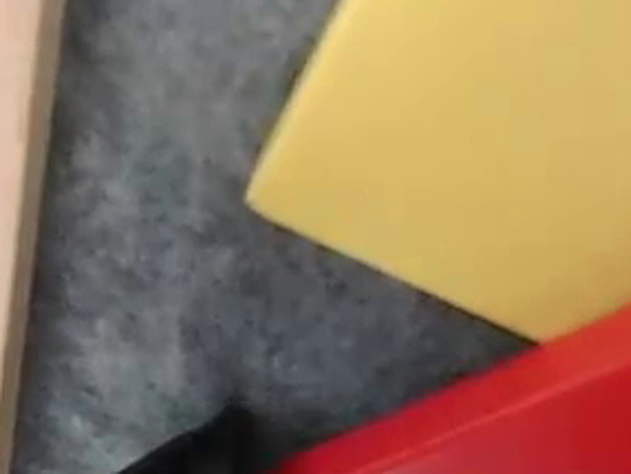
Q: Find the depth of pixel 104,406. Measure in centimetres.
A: 11.5 cm
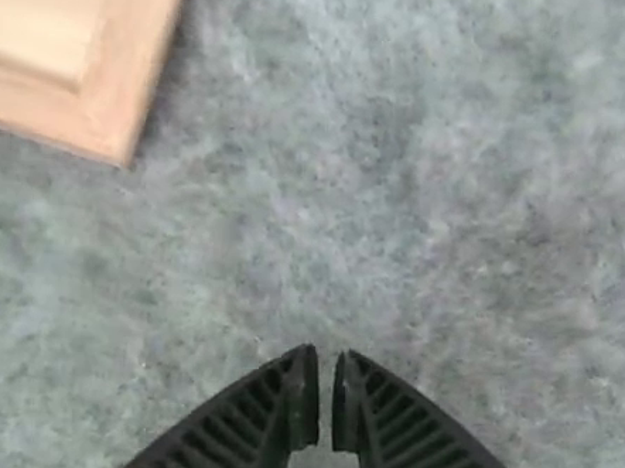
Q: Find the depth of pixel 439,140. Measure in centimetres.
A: 14.4 cm
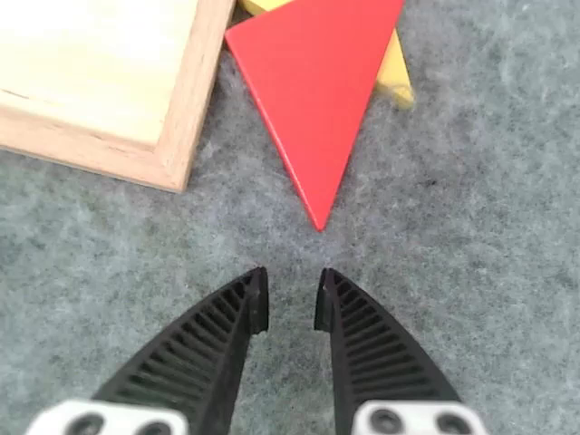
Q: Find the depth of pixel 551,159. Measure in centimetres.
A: 15.7 cm
